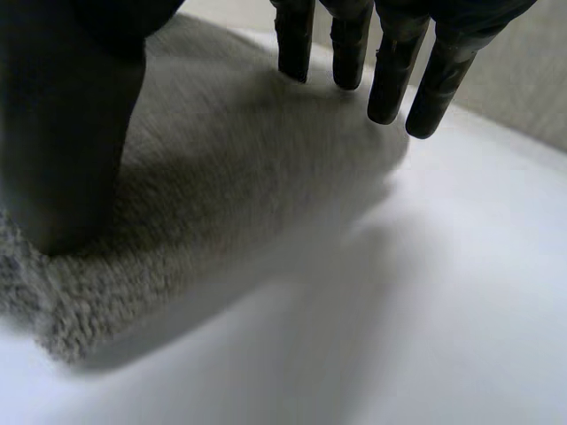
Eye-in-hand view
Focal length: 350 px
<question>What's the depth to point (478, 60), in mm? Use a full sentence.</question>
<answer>The distance from the camera to point (478, 60) is 590 mm.</answer>
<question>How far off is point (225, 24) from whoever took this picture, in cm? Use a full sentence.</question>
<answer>The camera is separated from point (225, 24) by 72.3 cm.</answer>
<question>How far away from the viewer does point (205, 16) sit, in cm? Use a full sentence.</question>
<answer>The distance between the lens and point (205, 16) is 68.7 cm.</answer>
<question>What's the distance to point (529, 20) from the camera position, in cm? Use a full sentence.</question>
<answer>The camera is separated from point (529, 20) by 52.9 cm.</answer>
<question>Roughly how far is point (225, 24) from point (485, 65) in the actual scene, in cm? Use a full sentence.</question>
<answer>The estimated distance from point (485, 65) to point (225, 24) is 50.2 cm.</answer>
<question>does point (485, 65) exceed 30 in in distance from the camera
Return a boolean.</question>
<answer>False</answer>
